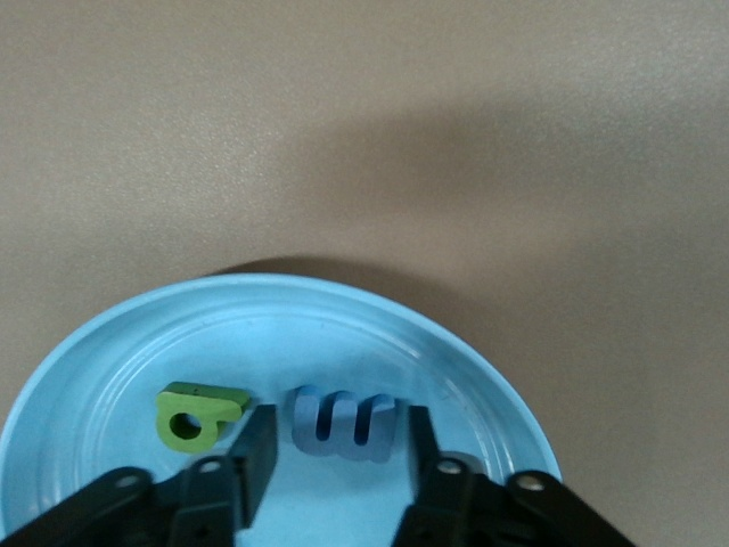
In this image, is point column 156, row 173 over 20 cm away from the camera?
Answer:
No
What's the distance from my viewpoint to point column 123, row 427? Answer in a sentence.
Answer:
That's 16.8 cm.
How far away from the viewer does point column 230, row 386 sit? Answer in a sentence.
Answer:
Its depth is about 16.3 cm.
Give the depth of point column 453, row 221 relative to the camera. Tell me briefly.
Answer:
14.9 cm.
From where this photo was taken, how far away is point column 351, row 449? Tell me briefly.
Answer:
15.7 cm.
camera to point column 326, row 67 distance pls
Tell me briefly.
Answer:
Somewhere near 13.9 cm.
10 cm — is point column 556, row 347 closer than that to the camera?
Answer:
No
